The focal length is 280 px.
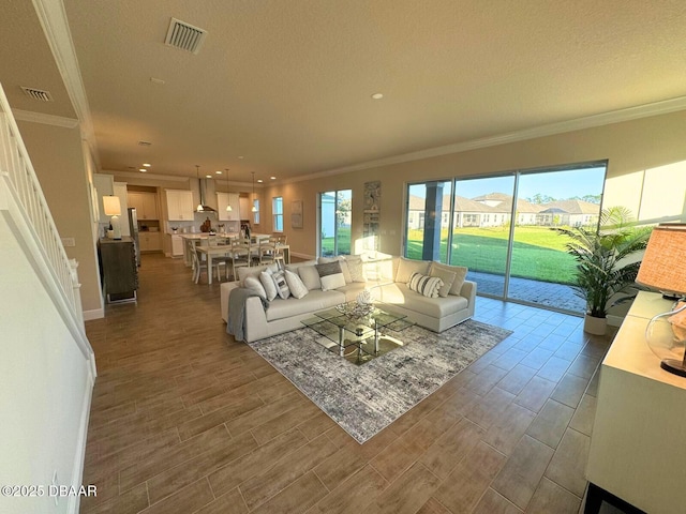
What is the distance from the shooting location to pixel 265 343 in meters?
3.40

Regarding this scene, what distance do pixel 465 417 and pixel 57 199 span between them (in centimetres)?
544

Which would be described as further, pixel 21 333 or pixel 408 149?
pixel 408 149

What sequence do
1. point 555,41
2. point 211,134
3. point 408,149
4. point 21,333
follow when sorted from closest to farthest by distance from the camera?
point 21,333 → point 555,41 → point 211,134 → point 408,149

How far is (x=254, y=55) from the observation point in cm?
249

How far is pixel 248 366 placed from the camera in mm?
2891

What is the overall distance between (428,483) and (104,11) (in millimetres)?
3757

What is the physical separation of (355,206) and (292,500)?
22.8 ft

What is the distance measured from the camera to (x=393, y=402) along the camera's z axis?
93.0 inches

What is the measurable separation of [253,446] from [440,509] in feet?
3.96

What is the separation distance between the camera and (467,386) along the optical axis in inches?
103

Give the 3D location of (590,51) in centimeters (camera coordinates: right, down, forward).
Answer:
(209, -174, 237)

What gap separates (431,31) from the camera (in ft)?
7.02

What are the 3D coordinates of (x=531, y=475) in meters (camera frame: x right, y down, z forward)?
(1.16, 1.35, 1.73)

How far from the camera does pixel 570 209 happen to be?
446 cm

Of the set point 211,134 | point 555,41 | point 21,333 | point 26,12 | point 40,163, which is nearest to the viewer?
point 21,333

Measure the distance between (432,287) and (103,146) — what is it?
6945mm

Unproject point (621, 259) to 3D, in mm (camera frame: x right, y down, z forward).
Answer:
(3809, 37, 3838)

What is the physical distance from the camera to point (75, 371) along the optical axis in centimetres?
202

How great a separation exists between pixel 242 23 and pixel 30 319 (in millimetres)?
2296

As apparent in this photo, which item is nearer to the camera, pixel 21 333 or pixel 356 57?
pixel 21 333

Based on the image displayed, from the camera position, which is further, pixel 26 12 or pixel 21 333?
pixel 26 12

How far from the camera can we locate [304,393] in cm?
247
